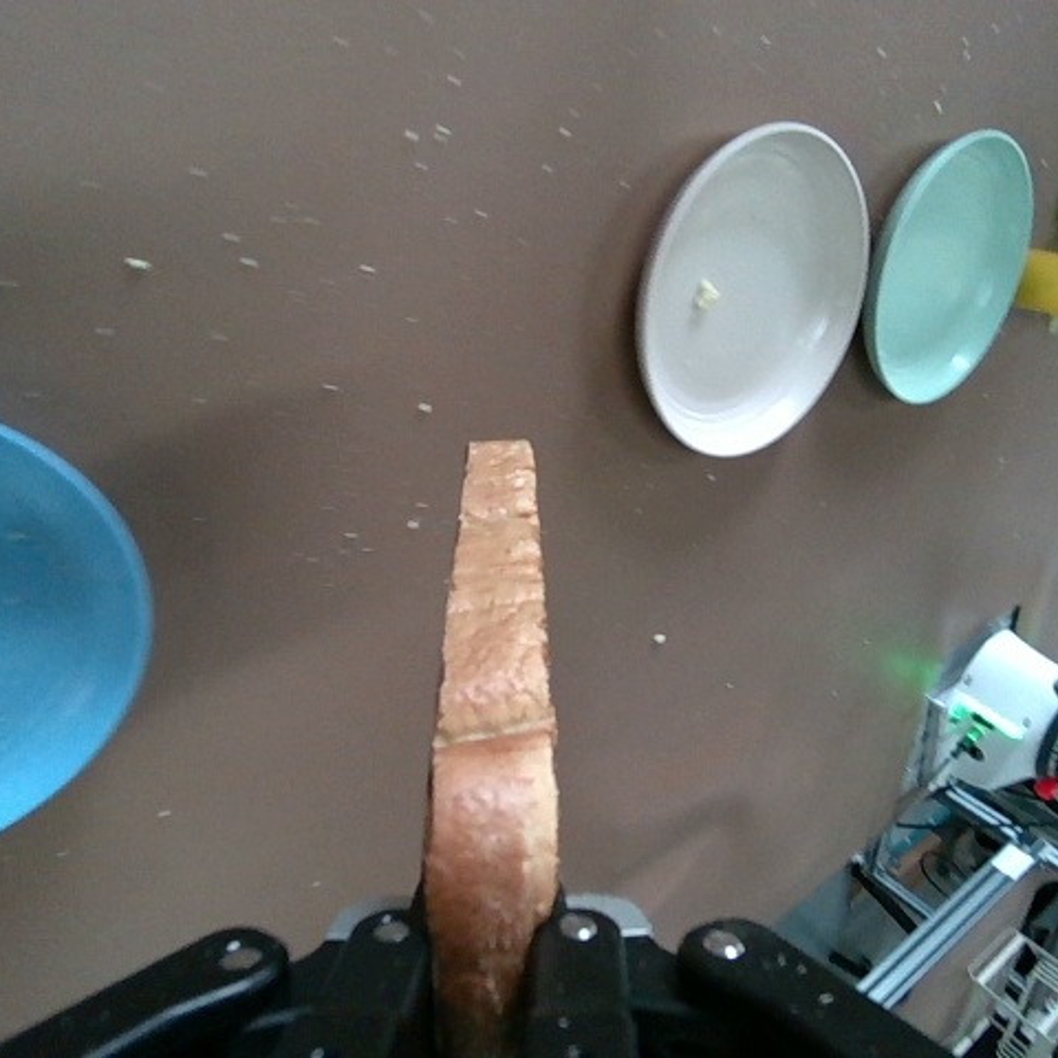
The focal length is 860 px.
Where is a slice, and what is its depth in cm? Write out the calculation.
Location: (490, 832)
Endpoints: (435, 749), (552, 749)
Size in pixels = 552 - 435 = 117 px
Real size ≈ 1.6 cm
Distance from the camera = focal length · real size / size in pixels = 860 · 1.6 / 117 = 11.8 cm
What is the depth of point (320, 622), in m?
0.442
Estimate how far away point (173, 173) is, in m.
0.321
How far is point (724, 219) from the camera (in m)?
0.501
